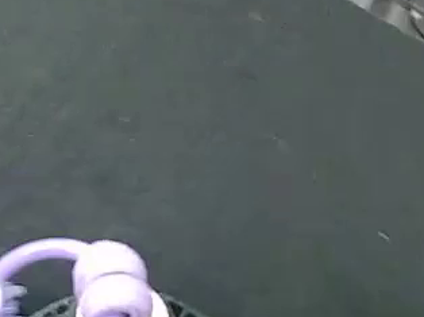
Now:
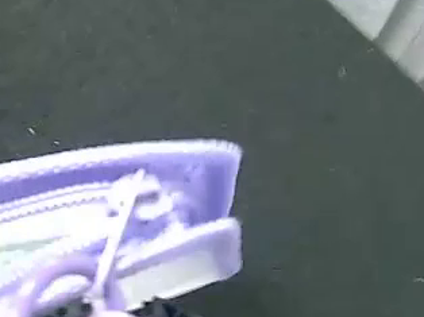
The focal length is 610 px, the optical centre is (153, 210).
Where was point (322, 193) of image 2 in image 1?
[264, 175]
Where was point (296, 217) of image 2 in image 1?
[241, 212]
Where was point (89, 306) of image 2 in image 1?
moved
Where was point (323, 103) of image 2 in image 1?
[243, 69]
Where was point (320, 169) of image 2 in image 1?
[257, 147]
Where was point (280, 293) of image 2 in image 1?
[242, 305]
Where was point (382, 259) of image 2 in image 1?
[351, 231]
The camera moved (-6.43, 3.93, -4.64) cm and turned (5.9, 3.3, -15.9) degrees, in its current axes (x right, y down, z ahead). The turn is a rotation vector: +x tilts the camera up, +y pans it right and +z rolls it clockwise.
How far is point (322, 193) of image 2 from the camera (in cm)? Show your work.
In image 1: (264, 175)
Lens distortion: small
Corrected for the turn = (264, 175) rotated by (-5.9, -3.3, 15.9) degrees = (225, 264)
Parallax in x = 225 - 322 = -97 px
Pixels from centre = 225 - 153 = 72 px
Depth = (focal length * move right - pixels from centre * move ahead) / parallax = (610 * (-6.43) - 72 * (-4.64)) / (-97) = (-3922.3 - (-334.08)) / (-97) = -3588.22 / (-97) = 37.0 cm
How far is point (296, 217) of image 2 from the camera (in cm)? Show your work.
In image 1: (241, 212)
Lens distortion: small
Corrected for the turn = (241, 212) rotated by (-5.9, -3.3, 15.9) degrees = (194, 293)
Parallax in x = 194 - 296 = -102 px
Pixels from centre = 194 - 153 = 41 px
Depth = (focal length * move right - pixels from centre * move ahead) / parallax = (610 * (-6.43) - 41 * (-4.64)) / (-102) = (-3922.3 - (-190.24)) / (-102) = -3732.06 / (-102) = 36.6 cm
